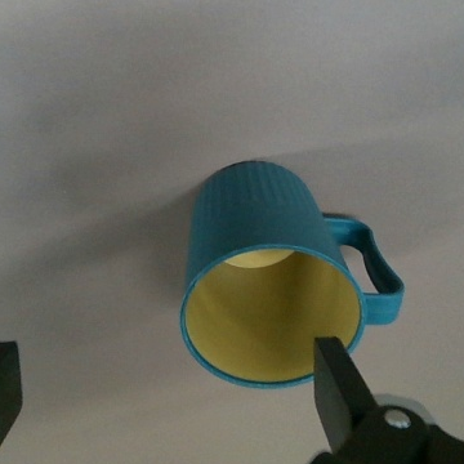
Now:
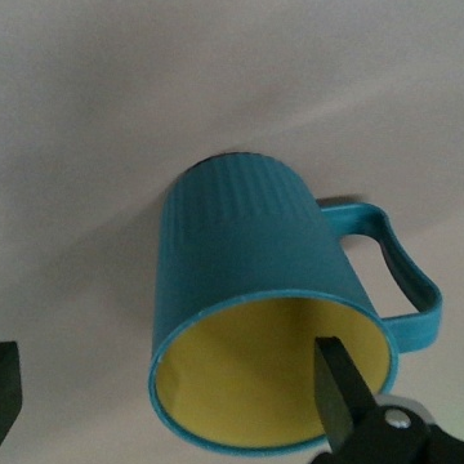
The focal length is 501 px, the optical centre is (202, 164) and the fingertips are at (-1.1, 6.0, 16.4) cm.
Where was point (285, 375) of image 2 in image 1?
[284, 327]
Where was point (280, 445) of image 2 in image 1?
[277, 380]
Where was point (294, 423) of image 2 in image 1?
[289, 365]
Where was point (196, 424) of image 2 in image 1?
[213, 356]
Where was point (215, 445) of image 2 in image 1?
[226, 375]
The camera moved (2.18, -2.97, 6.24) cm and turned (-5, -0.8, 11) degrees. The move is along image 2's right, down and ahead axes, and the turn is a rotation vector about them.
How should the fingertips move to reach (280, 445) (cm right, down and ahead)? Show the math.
In image 1: (277, 380)
Lens distortion: small
Corrected for the turn = (277, 380) rotated by (5, 0.8, -11) degrees = (316, 313)
Parallax in y = 313 - 445 = -132 px
Pixels from centre = 313 - 164 = 149 px
Depth = (focal length · move down - pixels from centre · move ahead) / parallax = (501 · (-2.97) - 149 · 6.24) / (-132) = (-1487.97 - 929.76) / (-132) = -2417.73 / (-132) = 18.3 cm
Right of the camera = (x - centre x) · depth / focal length = (280 - 202) · 18.3 / 501 = 2.8 cm
Down from the camera = (y - centre y) · depth / focal length = (445 - 164) · 18.3 / 501 = 10.3 cm
Offset = (right, down, depth) - fingertips = (2.8, 10.3, 18.3) - (-1.1, 6.0, 16.4) = (3.9, 4.3, 1.9) cm
Would the fingertips close on that exact spot? no
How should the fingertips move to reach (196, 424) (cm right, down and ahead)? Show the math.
In image 1: (213, 356)
Lens distortion: small
Corrected for the turn = (213, 356) rotated by (5, 0.8, -11) degrees = (251, 302)
Parallax in y = 302 - 424 = -122 px
Pixels from centre = 302 - 164 = 138 px
Depth = (focal length · move down - pixels from centre · move ahead) / parallax = (501 · (-2.97) - 138 · 6.24) / (-122) = (-1487.97 - 861.12) / (-122) = -2349.09 / (-122) = 19.3 cm
Right of the camera = (x - centre x) · depth / focal length = (196 - 202) · 19.3 / 501 = -0.2 cm
Down from the camera = (y - centre y) · depth / focal length = (424 - 164) · 19.3 / 501 = 10.0 cm
Offset = (right, down, depth) - fingertips = (-0.2, 10.0, 19.3) - (-1.1, 6.0, 16.4) = (0.9, 4.0, 2.9) cm
Would the fingertips close on that exact spot? no
